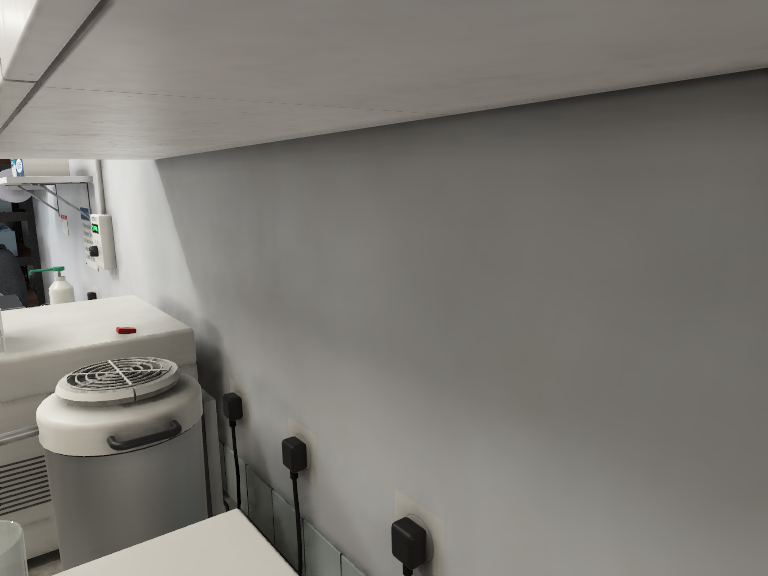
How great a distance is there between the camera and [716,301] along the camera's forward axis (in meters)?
0.33

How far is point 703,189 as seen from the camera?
0.33 metres

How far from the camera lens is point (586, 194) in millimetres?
390

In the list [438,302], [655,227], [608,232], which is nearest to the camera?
[655,227]

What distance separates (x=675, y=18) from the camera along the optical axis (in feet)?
0.65

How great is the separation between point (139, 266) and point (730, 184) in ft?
4.42

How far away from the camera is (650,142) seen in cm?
35.0

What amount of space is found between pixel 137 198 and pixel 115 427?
820mm

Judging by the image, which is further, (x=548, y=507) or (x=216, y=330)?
(x=216, y=330)

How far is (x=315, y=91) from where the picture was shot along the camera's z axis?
1.126ft

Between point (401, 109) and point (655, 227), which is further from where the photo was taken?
point (401, 109)

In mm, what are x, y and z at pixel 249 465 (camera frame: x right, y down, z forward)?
(-227, 299, 970)

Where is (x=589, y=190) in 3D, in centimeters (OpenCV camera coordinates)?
(13.9, -6.6, 38.8)

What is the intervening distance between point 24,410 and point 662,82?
0.90 meters

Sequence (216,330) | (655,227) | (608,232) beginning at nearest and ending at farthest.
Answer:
(655,227), (608,232), (216,330)

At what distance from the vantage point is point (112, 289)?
1.70 m

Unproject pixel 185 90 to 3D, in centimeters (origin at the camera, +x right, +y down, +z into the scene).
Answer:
(-11.4, -11.3, 33.0)

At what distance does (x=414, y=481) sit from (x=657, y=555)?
0.853 ft

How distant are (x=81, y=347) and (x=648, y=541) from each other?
31.68 inches

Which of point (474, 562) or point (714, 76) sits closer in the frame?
point (714, 76)

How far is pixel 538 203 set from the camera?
42.3 cm

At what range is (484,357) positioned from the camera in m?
0.49

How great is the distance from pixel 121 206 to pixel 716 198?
145.2 centimetres
